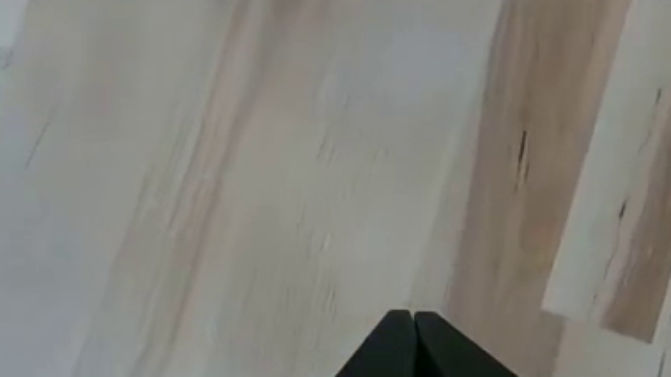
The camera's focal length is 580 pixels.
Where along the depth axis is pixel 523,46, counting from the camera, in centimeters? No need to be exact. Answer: About 19 cm.
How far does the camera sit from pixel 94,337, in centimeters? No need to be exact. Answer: It's roughly 17 cm from the lens.
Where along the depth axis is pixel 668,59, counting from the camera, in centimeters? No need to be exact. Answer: It's roughly 20 cm from the lens.
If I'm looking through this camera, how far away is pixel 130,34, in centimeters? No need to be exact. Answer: 18 cm from the camera.
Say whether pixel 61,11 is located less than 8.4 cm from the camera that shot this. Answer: Nope.
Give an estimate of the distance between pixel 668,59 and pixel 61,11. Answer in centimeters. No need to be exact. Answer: Just about 20 cm.
